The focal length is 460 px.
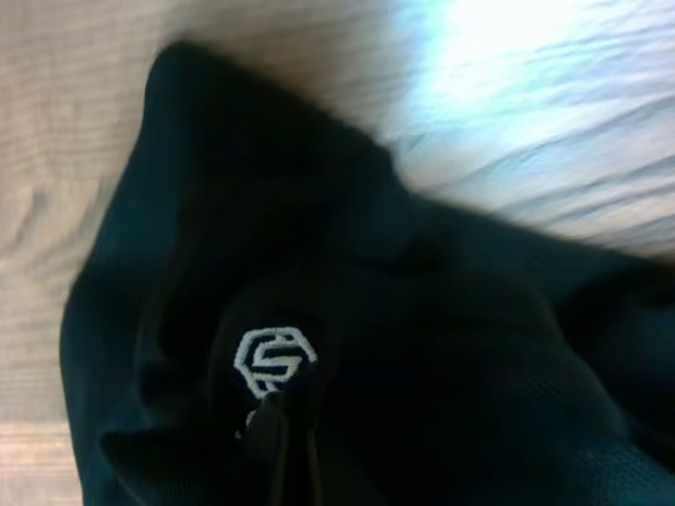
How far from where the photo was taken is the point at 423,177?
16.3 cm

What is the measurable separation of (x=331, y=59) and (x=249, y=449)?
0.12 meters

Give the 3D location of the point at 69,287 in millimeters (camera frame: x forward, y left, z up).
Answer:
(191, 118, -15)

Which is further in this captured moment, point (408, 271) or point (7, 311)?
point (7, 311)

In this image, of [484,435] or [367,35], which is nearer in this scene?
[484,435]

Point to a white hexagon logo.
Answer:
[273, 360]

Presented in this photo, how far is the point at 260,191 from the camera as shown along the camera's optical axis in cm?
15.1

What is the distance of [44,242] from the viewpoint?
0.18m

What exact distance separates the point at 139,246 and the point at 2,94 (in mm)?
74

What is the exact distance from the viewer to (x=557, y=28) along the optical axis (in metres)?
0.14

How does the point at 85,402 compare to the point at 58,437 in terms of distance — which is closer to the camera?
the point at 85,402

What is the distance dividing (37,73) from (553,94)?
0.18 metres

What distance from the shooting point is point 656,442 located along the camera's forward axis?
6.68 inches

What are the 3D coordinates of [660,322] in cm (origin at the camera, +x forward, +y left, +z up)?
(16.9, -11.3, -2.4)

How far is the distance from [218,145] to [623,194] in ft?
0.45

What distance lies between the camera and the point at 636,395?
0.569 ft

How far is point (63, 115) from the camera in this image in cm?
16.0

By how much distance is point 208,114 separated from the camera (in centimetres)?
15.0
